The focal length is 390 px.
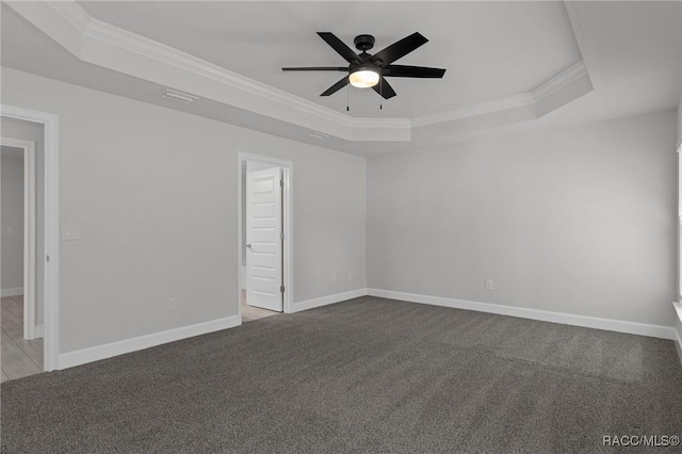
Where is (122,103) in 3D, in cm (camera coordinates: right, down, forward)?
(-217, -122, 385)

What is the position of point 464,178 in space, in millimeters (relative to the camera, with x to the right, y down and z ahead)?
(1860, -733, 5871)

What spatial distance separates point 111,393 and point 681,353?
4.99 meters

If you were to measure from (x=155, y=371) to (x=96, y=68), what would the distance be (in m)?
2.57

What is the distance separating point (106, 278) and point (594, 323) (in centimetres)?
548

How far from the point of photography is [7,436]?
2.33 m

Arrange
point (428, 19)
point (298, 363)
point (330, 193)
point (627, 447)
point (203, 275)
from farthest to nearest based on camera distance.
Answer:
point (330, 193) → point (203, 275) → point (298, 363) → point (428, 19) → point (627, 447)

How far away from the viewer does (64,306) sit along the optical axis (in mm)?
3469

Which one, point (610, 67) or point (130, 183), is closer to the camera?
point (610, 67)

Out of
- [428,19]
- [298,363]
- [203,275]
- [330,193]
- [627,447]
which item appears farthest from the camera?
[330,193]

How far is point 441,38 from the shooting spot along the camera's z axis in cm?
328

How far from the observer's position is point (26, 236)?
450 centimetres

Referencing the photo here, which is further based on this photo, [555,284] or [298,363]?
[555,284]

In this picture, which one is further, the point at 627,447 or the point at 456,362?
the point at 456,362

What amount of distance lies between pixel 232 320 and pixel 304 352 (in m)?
1.39

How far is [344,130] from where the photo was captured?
18.4 ft

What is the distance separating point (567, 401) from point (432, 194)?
387cm

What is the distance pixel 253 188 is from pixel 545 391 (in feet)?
15.7

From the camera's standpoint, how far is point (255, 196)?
6172mm

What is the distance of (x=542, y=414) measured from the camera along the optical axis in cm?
258

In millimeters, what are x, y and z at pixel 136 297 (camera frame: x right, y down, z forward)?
(-2081, 723, 3963)

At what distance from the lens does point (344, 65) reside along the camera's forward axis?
3887 millimetres

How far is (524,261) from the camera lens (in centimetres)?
531
